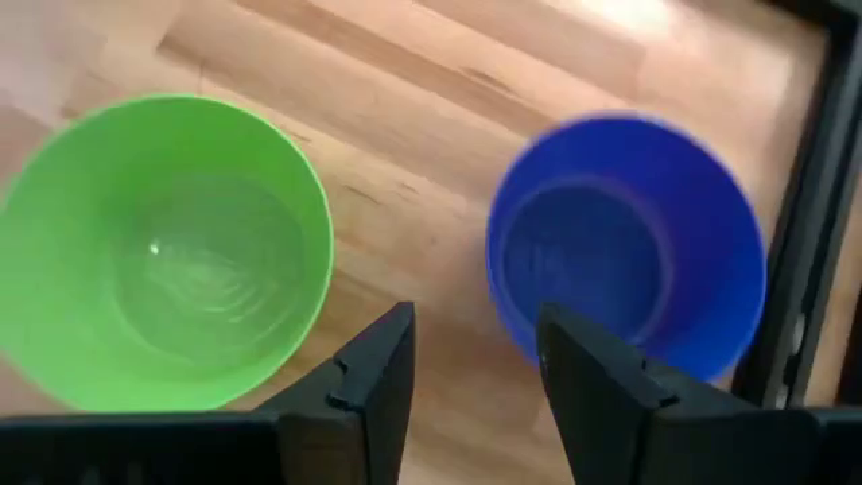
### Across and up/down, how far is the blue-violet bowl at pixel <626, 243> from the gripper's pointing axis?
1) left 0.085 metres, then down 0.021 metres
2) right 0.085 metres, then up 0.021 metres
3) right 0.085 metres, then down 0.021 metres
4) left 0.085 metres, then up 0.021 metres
3

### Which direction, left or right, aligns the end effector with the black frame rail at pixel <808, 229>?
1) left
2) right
2

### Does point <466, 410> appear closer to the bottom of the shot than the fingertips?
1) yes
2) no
1

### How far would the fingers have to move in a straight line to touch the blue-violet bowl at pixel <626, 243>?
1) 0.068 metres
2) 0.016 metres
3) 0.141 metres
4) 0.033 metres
3

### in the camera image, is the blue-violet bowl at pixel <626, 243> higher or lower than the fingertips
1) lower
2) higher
2

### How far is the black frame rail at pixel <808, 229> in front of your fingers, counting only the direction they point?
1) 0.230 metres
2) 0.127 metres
2

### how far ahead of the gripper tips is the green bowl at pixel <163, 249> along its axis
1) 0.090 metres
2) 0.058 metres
1

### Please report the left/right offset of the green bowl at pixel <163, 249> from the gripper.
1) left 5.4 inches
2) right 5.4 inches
1

